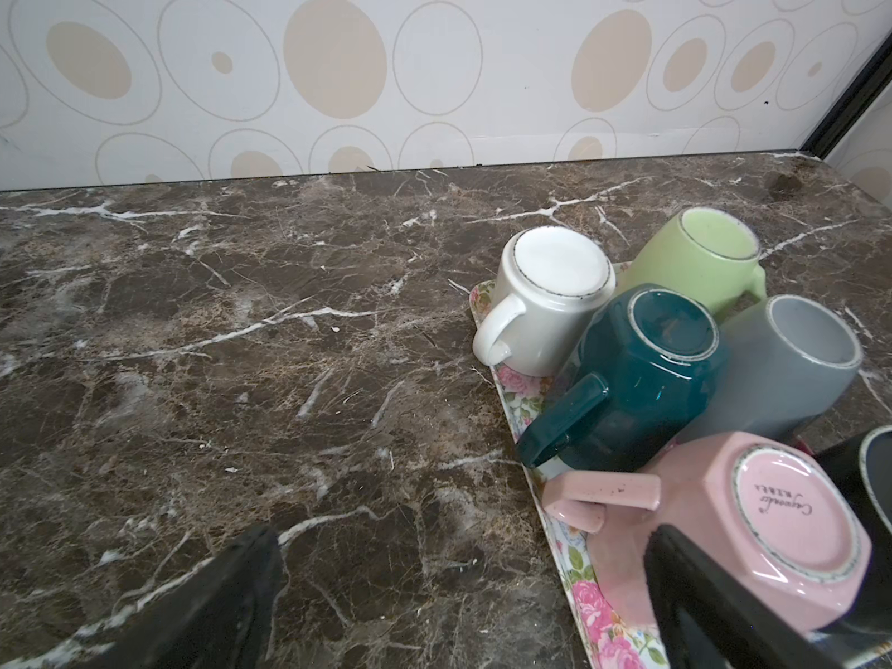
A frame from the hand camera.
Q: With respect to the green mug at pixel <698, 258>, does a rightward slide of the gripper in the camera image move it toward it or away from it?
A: toward it
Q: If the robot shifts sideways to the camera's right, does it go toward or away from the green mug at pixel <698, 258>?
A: toward
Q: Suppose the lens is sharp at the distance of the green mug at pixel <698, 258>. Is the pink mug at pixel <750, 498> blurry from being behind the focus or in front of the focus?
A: in front of the focus
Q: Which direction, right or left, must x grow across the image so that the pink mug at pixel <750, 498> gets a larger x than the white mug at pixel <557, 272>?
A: right
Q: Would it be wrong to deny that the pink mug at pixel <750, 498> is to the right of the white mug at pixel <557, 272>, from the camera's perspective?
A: yes
